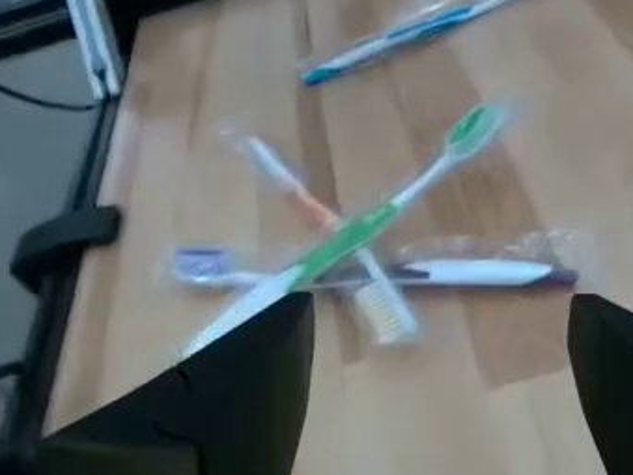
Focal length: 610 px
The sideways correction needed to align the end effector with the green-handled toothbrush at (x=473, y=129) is 2.8 cm to the right.
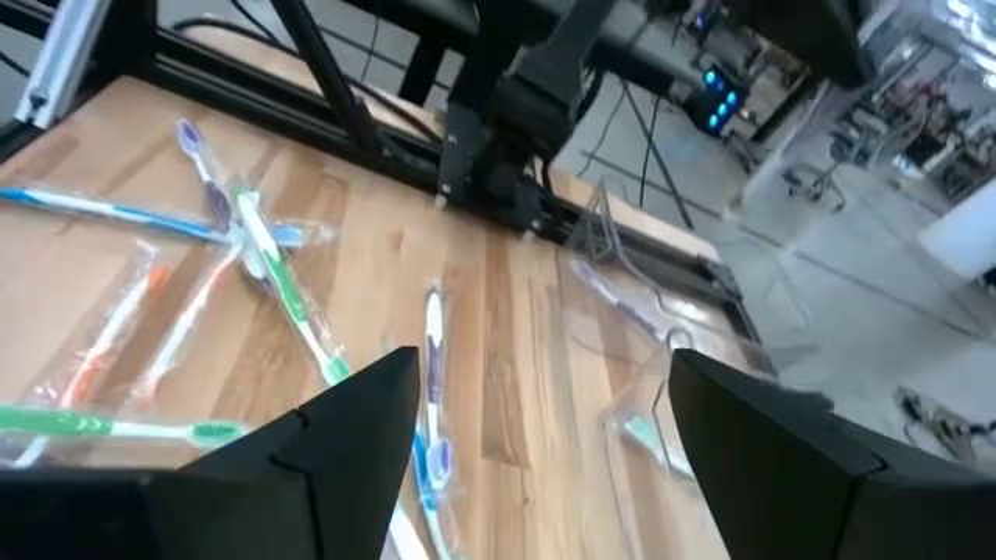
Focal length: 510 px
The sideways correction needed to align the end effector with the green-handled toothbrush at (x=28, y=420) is 23.5 cm to the left.
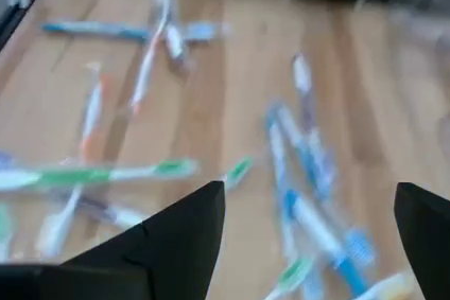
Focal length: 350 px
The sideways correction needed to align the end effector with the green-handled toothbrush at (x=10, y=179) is 21.2 cm to the left.
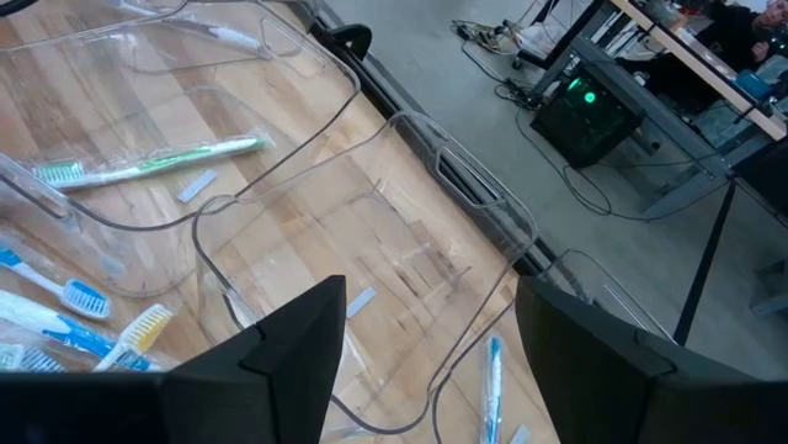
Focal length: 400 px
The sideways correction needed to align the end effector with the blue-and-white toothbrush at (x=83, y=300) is 20.8 cm to the left.
